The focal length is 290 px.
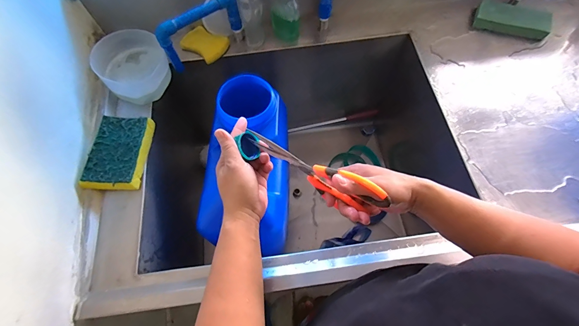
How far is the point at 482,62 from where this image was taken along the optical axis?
0.647 meters

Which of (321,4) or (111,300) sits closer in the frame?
(111,300)

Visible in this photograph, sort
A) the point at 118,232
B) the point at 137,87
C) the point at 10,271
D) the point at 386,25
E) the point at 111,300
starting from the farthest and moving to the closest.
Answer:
the point at 386,25 → the point at 137,87 → the point at 118,232 → the point at 111,300 → the point at 10,271

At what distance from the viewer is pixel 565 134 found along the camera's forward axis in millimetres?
571

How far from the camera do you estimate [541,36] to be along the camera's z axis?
67.1cm

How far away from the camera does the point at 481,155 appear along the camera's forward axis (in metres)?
0.554

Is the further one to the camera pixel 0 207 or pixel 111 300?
pixel 111 300

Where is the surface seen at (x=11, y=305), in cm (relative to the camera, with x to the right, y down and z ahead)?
(-33.5, 17.2, 35.0)

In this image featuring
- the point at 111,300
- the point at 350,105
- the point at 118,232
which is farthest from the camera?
the point at 350,105

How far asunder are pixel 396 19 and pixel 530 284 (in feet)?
2.257

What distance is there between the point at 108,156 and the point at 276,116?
32.1 centimetres

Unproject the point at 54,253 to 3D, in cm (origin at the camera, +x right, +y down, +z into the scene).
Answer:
(-34.8, 13.4, 43.0)

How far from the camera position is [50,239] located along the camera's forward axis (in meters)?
0.427

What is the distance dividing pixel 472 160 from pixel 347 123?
18.96 inches

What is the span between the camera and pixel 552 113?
1.933 ft

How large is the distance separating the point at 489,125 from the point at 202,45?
0.634 metres

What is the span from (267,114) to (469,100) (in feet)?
1.377

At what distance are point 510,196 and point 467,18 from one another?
0.456m

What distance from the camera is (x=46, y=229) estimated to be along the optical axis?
42.3cm

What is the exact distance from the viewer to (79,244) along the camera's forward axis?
48.3 cm

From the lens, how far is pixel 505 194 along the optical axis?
0.525 metres

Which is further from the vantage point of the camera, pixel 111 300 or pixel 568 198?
pixel 568 198

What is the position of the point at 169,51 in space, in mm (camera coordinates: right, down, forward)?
(-250, -231, 602)
